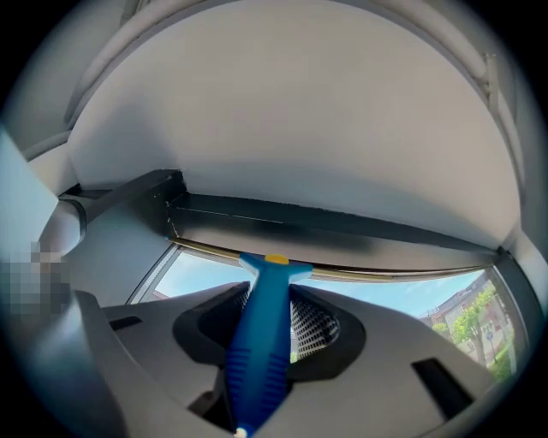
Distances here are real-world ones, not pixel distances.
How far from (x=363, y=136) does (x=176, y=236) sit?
1.031 ft

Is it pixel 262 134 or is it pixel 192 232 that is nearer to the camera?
pixel 262 134

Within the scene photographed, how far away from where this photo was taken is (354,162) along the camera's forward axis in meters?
0.137

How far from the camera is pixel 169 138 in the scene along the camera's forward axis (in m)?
0.149

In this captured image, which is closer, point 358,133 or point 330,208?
point 358,133

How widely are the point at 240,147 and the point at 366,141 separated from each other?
0.159 m

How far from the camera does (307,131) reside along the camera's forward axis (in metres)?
0.128

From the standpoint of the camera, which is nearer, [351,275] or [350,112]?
[350,112]

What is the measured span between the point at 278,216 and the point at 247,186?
0.067 metres

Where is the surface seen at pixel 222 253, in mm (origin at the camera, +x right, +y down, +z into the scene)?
(-77, 51, 200)

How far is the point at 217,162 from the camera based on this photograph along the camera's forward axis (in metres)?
0.167

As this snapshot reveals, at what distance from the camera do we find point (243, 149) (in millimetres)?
152

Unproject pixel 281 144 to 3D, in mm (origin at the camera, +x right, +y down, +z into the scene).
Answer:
(14, -95, 142)

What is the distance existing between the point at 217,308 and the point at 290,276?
6.6 centimetres

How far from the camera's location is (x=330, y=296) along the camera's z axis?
7.1cm

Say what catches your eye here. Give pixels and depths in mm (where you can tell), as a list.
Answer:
- blade (360,276): 181 mm
- handle (259,342)

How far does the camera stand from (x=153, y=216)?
0.486ft

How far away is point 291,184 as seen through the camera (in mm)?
171
